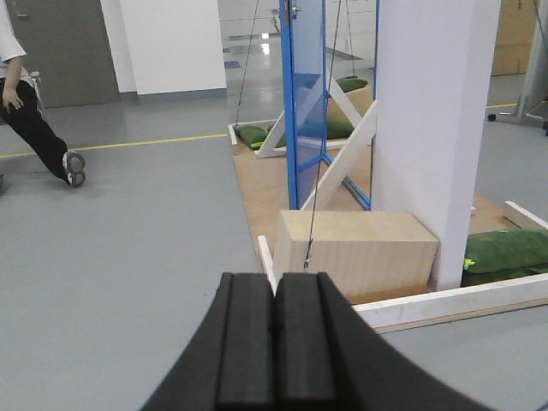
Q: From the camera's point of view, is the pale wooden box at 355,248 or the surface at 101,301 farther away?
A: the surface at 101,301
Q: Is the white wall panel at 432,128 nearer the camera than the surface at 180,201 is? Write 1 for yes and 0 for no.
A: 1
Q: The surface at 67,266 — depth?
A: 6.2 ft
